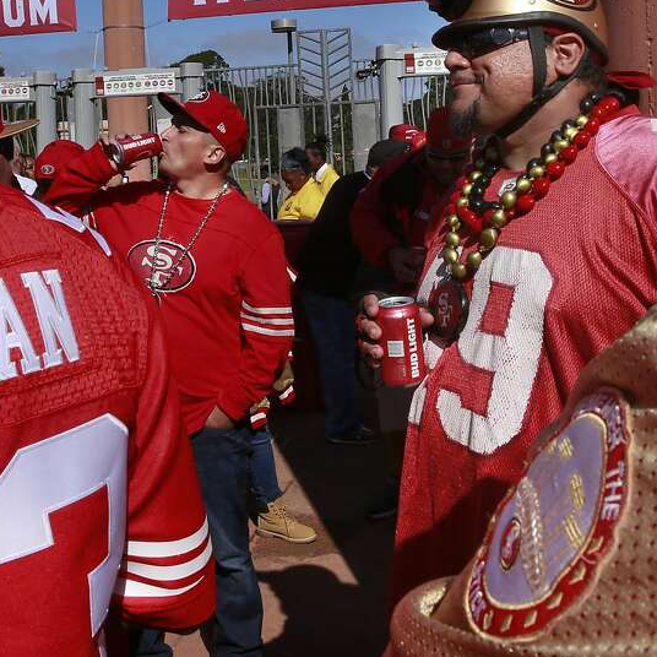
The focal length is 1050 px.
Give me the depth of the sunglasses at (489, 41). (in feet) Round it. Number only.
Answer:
5
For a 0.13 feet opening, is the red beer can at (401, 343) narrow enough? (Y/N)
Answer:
N
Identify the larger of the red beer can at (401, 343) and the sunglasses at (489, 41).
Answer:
sunglasses
